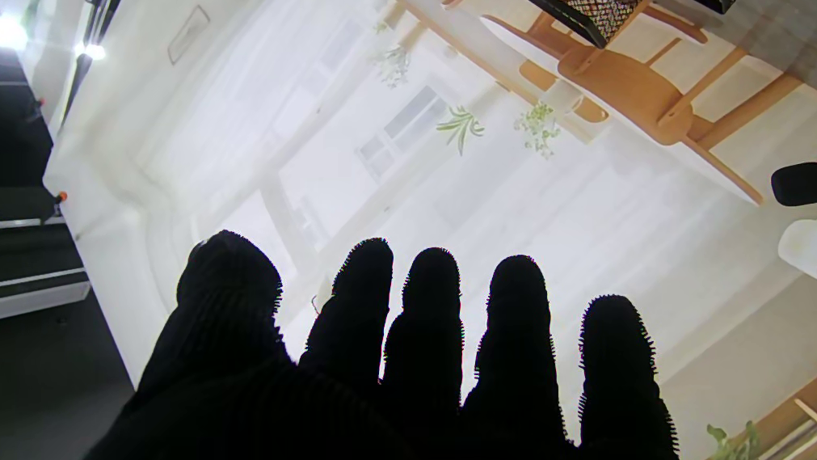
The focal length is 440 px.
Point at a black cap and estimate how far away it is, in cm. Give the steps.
Pixel: (801, 187)
Endpoints: (796, 164), (803, 204)
Size in pixels = √((803 − 796)² + (204 − 164)²) = 41 px
Physical size ≈ 1.7 cm
Distance from the camera = focal length × physical size / size in pixels = 440 × 1.7 / 41 = 18.2 cm
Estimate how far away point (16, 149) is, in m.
3.187
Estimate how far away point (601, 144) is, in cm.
49.1
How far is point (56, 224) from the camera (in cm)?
306.4
